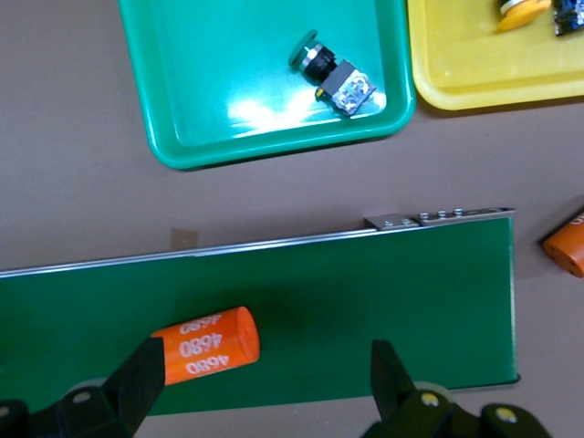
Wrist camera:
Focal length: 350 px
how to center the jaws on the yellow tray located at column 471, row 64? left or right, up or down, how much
Right 18.1 centimeters and up 18.8 centimeters
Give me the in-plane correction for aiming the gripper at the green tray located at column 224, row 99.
Left 5.7 centimeters and up 15.7 centimeters
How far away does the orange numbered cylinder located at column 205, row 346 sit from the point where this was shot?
27.5 centimeters
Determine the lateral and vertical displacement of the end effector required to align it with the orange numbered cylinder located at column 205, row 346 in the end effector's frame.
Left 5.7 centimeters and down 5.1 centimeters
